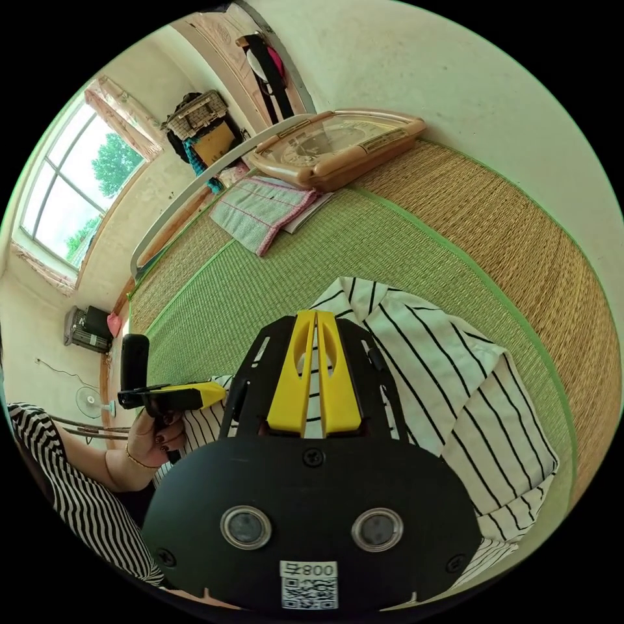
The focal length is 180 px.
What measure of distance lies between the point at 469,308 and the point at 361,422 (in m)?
0.189

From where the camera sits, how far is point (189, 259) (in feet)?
1.272

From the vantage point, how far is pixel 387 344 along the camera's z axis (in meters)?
0.176

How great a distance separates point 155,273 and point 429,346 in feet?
2.359

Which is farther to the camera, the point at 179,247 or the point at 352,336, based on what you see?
the point at 179,247

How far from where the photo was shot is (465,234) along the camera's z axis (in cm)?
17.9

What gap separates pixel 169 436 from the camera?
0.195 meters

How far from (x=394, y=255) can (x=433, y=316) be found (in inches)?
3.56

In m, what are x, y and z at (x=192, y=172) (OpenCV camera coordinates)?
(-1.450, -1.708, 1.463)

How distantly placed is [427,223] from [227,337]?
0.336 metres

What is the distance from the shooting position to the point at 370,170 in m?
0.272

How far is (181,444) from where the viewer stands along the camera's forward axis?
0.686ft

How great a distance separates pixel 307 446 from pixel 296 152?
52.6 centimetres

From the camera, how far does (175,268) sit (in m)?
0.402

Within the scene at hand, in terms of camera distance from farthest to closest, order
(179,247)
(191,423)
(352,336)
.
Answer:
1. (179,247)
2. (191,423)
3. (352,336)

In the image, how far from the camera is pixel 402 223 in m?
0.216

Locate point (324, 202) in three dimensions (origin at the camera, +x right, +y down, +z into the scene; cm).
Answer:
(1.7, -19.4, 27.6)

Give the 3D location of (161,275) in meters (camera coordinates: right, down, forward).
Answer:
(-0.460, -0.122, 0.425)

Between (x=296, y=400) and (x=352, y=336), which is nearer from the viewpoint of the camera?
(x=296, y=400)

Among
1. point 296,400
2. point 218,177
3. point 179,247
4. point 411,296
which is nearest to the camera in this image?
point 296,400

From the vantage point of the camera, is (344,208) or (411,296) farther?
(344,208)

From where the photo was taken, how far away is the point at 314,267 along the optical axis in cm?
24.2

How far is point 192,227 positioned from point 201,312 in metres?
0.345
